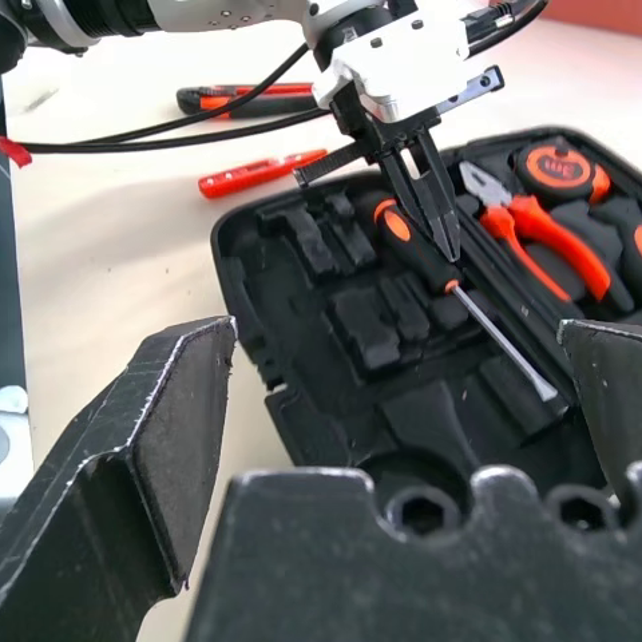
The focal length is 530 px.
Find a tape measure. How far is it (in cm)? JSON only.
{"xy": [553, 170], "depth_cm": 36.6}
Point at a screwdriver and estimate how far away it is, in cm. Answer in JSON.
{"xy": [404, 240], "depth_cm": 32.1}
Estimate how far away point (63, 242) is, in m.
0.35
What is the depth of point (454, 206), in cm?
30.6
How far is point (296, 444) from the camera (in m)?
0.24
